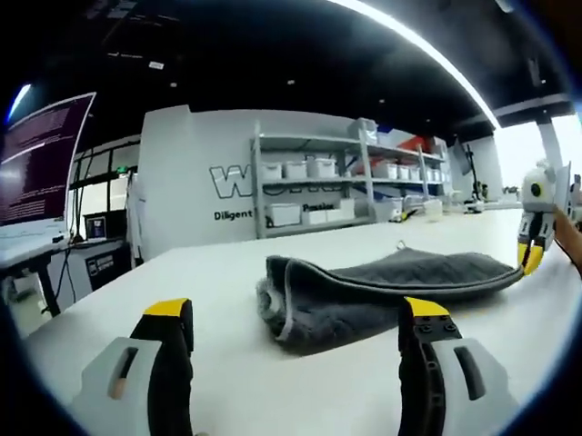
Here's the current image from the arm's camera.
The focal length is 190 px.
(1) Estimate depth: the spot at pixel (225, 146). No need to be exact.
Solution: Roughly 8 ft from the viewpoint.
(2) Which of the spot at pixel (356, 178) or the spot at pixel (334, 185) is the shorter distance from the camera?
Solution: The spot at pixel (356, 178), by the look of it.
(3) In this image, which is closer: the spot at pixel (364, 91) or the spot at pixel (415, 178)?
Solution: The spot at pixel (364, 91) is closest.
(4) What's the depth of the spot at pixel (267, 168) in this frame? No need to be exact.
Solution: 7 ft.
(5) How far away does the spot at pixel (360, 139) sit from the point where this was shot? No need to be exact.
Solution: Roughly 8 ft from the viewpoint.
(6) What's the 3D distance the spot at pixel (415, 178) to the spot at pixel (225, 146)? No need to be exact.
Solution: It comes to 11 ft.
